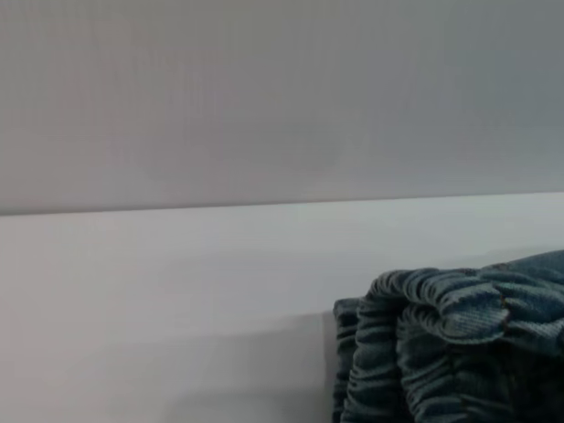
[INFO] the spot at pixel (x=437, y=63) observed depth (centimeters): 27.3
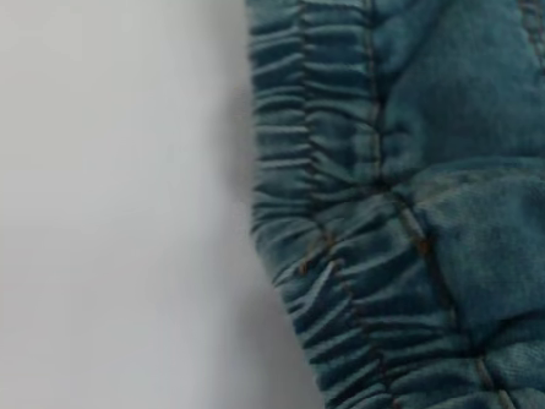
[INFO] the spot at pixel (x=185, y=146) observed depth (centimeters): 26.5
